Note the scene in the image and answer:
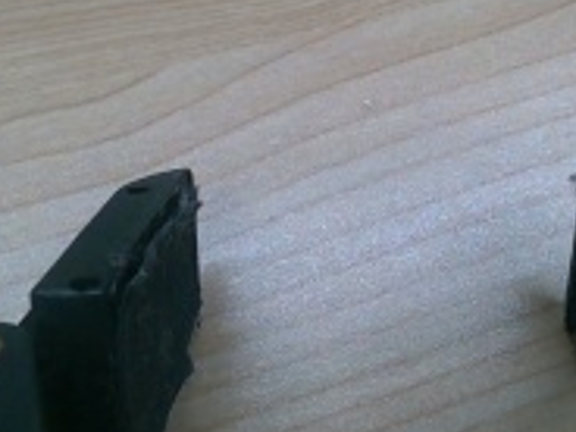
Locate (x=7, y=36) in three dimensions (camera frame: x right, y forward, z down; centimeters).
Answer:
(-5.6, 13.7, -3.6)

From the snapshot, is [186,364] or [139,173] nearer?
[186,364]

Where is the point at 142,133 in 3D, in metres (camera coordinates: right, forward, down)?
(-0.026, 0.125, -0.015)

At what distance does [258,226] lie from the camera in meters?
0.115

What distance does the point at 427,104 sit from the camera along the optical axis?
0.125 meters

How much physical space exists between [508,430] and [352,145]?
5.4cm

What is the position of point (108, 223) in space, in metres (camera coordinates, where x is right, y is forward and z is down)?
(-0.021, 0.080, 0.001)

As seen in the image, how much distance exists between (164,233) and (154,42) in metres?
0.065

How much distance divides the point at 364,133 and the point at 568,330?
4.8cm

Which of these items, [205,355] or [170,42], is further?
[170,42]

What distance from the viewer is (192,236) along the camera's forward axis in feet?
0.300

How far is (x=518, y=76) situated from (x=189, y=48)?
6.4cm

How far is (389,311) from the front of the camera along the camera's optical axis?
0.352ft

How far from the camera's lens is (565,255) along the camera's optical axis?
0.111 m

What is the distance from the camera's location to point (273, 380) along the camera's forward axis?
0.339 feet

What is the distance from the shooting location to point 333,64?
131 millimetres

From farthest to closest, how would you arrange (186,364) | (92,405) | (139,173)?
1. (139,173)
2. (186,364)
3. (92,405)

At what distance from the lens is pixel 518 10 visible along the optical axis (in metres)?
0.136

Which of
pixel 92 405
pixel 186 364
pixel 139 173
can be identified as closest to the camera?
pixel 92 405

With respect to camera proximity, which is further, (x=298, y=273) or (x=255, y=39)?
(x=255, y=39)

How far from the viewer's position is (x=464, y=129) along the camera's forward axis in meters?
0.123

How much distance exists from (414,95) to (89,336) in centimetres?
8.1

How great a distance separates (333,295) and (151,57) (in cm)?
6.0
